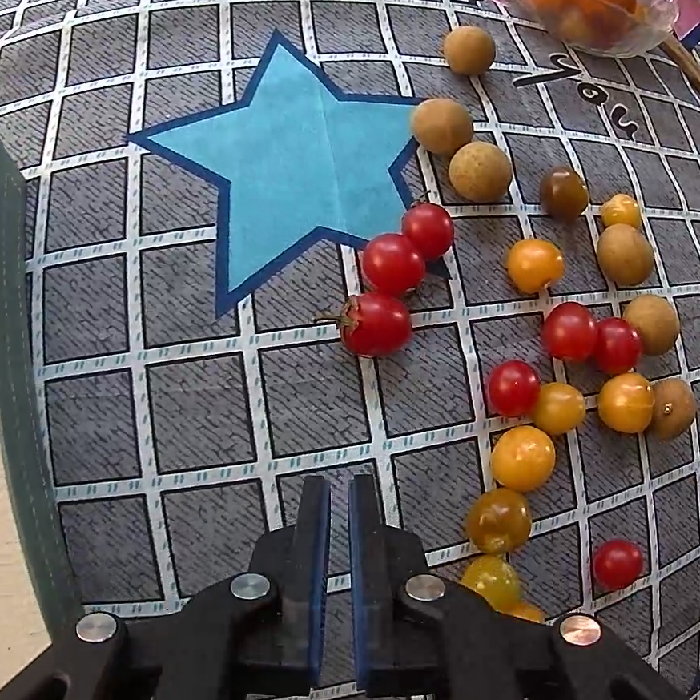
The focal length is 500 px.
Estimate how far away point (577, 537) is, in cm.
17.7
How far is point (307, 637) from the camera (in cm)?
7.0
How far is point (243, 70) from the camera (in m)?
0.193
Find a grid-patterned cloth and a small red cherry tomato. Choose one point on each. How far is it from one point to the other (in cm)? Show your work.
Grid-patterned cloth: pixel (185, 424), depth ≈ 16.4 cm
Small red cherry tomato: pixel (510, 384), depth ≈ 17.1 cm
Offset in the image plane ≈ 11.5 cm
Depth offset = 17.1 - 16.4 = 0.7 cm
Straight-line distance = √(offset in the image plane² + depth offset²) = √(11.5² + 0.7²) = 11.5 cm
